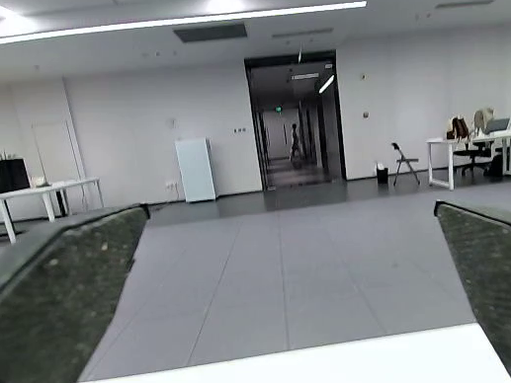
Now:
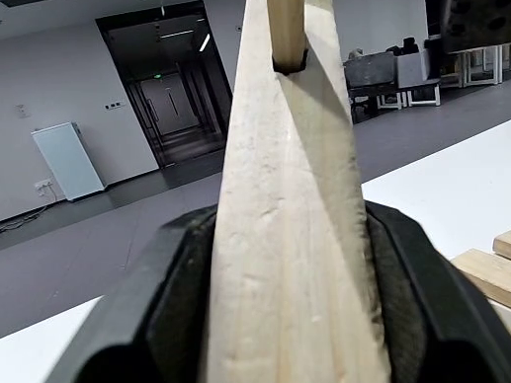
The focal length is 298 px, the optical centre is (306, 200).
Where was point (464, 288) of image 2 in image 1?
on the gripper
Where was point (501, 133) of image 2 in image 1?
out of view
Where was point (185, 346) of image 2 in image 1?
on the gripper
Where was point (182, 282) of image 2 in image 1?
on the gripper
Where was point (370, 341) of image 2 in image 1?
out of view
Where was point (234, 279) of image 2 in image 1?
out of view
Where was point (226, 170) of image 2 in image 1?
moved
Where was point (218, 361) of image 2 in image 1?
out of view
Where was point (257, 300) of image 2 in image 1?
out of view
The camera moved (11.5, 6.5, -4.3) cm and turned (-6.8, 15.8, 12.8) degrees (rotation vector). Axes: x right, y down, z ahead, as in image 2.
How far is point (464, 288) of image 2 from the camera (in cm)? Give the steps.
Same point in image 1: it moves with the camera, so can't triangulate
Depth ≈ 6.0 cm
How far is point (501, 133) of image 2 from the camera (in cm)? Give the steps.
Same point in image 1: out of view, so can't triangulate
Depth ≈ 65.1 cm
